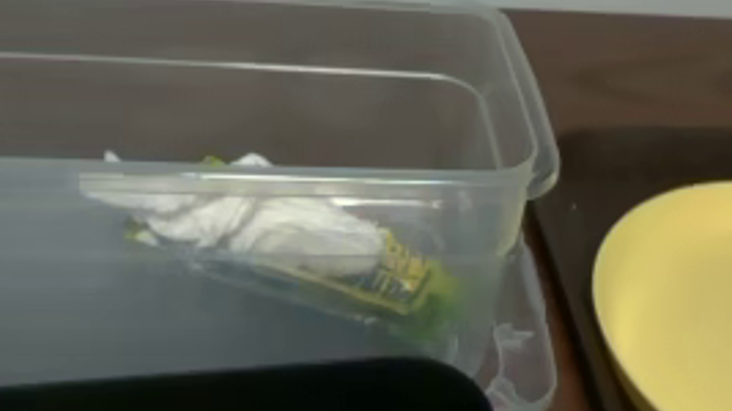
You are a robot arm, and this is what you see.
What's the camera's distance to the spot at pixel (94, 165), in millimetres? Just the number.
250
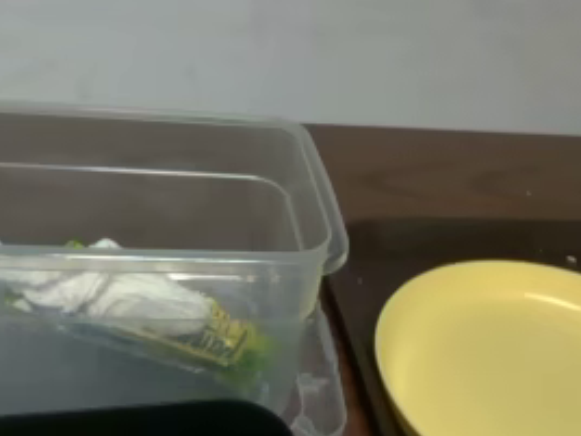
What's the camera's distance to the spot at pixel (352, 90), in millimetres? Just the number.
608
